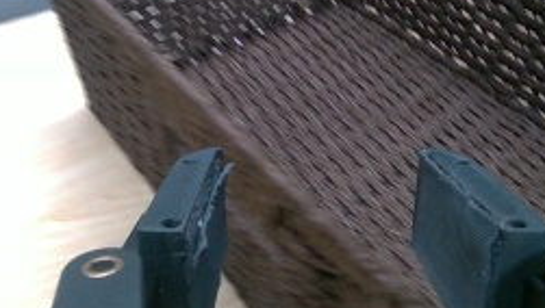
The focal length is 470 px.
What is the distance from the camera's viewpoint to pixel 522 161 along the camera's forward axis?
30.4cm

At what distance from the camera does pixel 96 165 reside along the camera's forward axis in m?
0.30

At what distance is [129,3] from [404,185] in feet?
0.73

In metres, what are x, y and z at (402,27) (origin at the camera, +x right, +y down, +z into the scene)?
(0.108, -0.106, 0.392)

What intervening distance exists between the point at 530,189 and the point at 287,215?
0.20 m

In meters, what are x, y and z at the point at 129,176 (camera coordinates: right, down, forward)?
(-0.090, 0.014, 0.295)

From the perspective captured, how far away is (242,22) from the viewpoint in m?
0.38

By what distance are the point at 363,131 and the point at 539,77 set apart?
0.13 metres

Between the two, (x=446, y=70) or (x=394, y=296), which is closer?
(x=394, y=296)

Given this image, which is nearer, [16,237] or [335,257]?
[335,257]

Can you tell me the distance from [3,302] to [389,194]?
8.53 inches

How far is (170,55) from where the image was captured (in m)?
0.36

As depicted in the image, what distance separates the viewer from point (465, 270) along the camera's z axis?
8.1 cm

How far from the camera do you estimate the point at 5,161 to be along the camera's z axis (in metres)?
0.30

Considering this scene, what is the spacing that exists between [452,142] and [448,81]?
0.06 meters

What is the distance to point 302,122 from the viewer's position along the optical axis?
0.32 metres

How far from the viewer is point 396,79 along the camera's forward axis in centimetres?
35.8

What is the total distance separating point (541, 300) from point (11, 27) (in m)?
0.45

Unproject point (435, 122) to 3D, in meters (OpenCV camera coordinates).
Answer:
(0.113, -0.022, 0.326)

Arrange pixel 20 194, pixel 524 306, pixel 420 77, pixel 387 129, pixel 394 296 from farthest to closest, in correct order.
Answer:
pixel 420 77 → pixel 387 129 → pixel 20 194 → pixel 394 296 → pixel 524 306

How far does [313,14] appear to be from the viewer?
41.6 centimetres

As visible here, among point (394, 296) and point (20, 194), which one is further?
point (20, 194)

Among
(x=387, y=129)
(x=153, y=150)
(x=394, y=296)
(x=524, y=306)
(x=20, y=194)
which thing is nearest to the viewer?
(x=524, y=306)
